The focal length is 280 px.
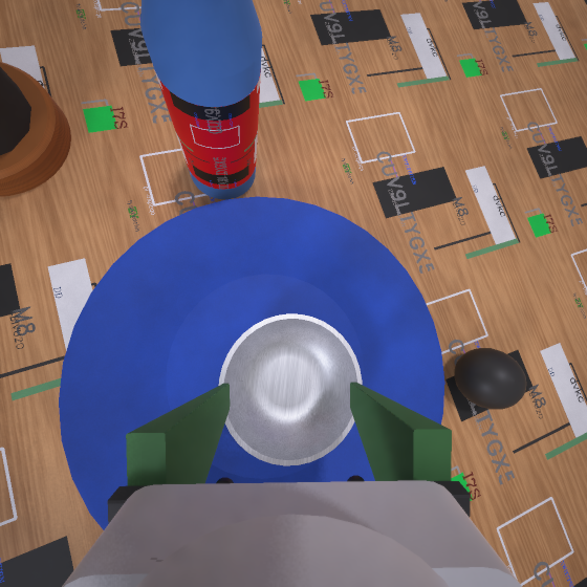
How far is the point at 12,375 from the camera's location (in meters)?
0.17

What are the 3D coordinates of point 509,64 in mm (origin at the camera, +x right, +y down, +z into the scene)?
(225, -239, 289)

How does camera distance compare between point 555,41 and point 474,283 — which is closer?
point 474,283

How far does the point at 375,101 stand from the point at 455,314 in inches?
8.01

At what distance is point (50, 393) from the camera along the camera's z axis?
0.17 metres

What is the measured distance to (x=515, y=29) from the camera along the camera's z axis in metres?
0.30

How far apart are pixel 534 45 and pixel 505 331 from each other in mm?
317

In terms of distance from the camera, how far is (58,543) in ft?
0.54

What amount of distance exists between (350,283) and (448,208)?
12.2 centimetres

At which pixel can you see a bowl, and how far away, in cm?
(289, 389), 19.1 cm

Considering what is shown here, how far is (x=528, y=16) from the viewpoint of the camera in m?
0.31

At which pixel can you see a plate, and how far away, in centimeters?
(201, 308), 19.4 centimeters

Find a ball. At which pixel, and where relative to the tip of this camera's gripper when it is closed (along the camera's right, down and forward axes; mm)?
(490,378), offset (132, -1, 26)

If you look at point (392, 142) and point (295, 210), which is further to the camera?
point (392, 142)

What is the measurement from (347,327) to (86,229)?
0.653 ft

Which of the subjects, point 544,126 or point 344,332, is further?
point 544,126

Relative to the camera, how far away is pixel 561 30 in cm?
31.1

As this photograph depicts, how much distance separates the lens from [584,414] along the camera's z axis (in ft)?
0.77

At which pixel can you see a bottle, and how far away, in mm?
(210,85), 119 mm

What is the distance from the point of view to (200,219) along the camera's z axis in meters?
0.19

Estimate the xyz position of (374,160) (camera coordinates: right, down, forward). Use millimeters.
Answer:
(71, -116, 243)
